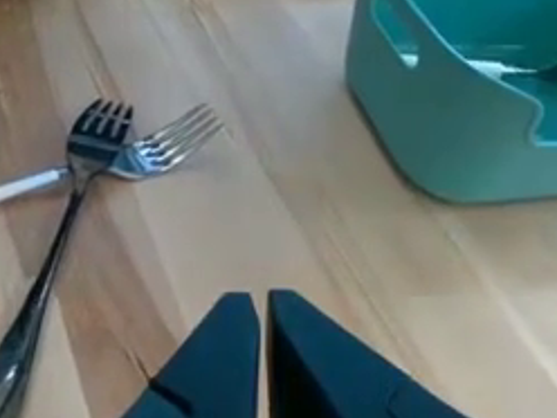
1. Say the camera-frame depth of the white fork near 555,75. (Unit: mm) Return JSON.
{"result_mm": 452}
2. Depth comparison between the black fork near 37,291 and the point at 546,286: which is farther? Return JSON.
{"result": "point at 546,286"}
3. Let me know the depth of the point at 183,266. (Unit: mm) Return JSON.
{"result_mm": 293}
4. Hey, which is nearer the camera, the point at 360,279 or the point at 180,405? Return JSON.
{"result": "point at 180,405"}
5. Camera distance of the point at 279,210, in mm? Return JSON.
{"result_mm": 328}
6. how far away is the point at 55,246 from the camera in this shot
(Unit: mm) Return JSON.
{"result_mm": 279}
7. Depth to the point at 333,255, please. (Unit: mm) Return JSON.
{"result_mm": 318}
